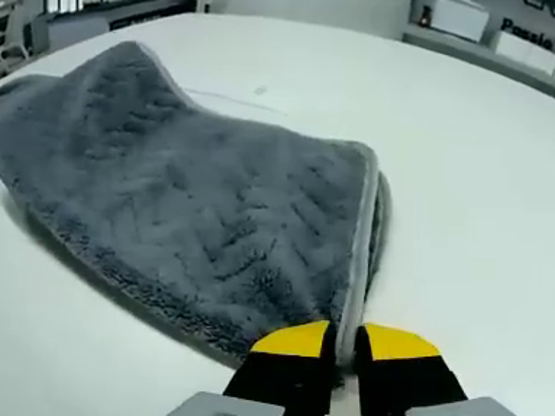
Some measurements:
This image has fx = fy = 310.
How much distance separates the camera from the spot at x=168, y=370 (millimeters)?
114 millimeters.
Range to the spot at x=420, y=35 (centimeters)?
154.0 centimeters.
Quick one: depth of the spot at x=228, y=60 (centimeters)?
44.4 centimeters.
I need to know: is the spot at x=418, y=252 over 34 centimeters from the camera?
No.
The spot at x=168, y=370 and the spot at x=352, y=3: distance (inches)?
102.5 inches.
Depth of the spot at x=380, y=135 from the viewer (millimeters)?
273 millimeters.
